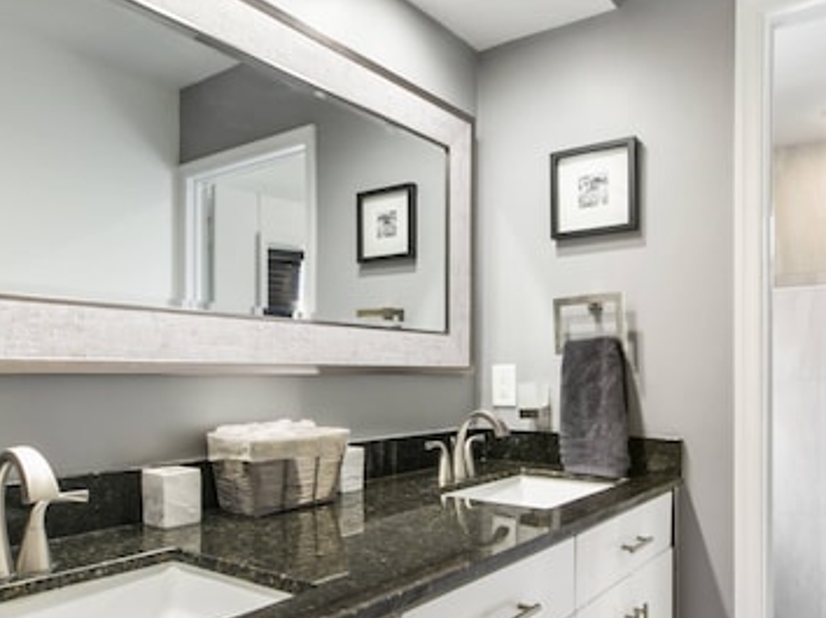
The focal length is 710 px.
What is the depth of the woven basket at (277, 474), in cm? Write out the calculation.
Edge pixels: (207, 454), (349, 440)
True size ≈ 29.3 cm
Apparent size = √((349 - 207)² + (454 - 440)²) = 143 px
Distance from the camera = focal length · true size / apparent size = 710 · 29.3 / 143 = 145.5 cm
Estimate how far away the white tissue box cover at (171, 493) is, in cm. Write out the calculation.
Edge pixels: (171, 465), (171, 529)
True size ≈ 12.0 cm
Apparent size = 529 - 465 = 64 px
Distance from the camera = focal length · true size / apparent size = 710 · 12.0 / 64 = 133.1 cm
